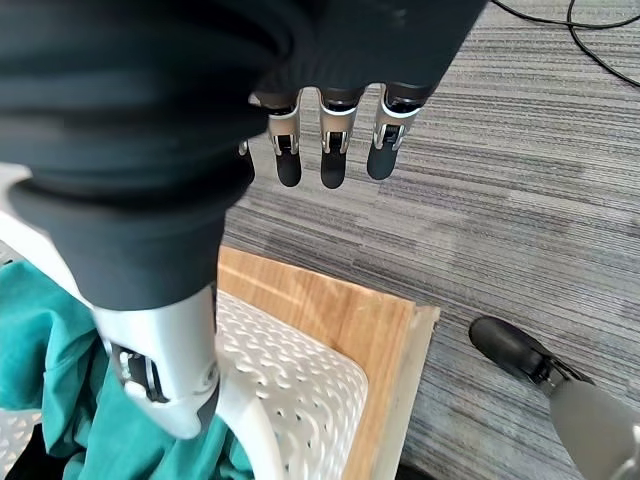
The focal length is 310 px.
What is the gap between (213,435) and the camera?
15.2 centimetres

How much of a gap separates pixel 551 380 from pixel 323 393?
0.48m

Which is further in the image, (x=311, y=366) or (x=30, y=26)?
(x=311, y=366)

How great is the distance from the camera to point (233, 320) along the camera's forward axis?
0.676 ft

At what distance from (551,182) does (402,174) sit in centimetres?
25.6

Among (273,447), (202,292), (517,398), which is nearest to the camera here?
(202,292)

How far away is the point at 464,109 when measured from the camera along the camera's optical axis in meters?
0.64

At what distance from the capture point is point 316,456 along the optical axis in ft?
0.40

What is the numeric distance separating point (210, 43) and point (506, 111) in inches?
28.90

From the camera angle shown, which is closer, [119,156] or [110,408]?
[119,156]

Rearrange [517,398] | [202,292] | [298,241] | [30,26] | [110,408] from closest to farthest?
[30,26] < [202,292] < [110,408] < [517,398] < [298,241]

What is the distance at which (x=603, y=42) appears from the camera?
0.56 m

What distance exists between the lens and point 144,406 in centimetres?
6.4

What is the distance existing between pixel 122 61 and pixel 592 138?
74.9 centimetres

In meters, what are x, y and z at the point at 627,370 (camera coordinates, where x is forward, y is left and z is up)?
(0.465, -0.485, -0.173)

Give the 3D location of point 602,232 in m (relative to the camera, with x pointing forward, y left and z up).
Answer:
(0.513, -0.487, 0.037)

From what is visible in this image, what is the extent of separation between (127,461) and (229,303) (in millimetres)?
107

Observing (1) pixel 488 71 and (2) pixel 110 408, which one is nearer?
(2) pixel 110 408

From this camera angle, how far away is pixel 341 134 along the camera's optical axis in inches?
6.16

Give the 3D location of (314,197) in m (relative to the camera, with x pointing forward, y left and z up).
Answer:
(0.738, -0.023, 0.136)

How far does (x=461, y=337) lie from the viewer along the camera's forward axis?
564mm

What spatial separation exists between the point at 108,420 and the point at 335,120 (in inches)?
7.47

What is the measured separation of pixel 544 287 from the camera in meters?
0.53
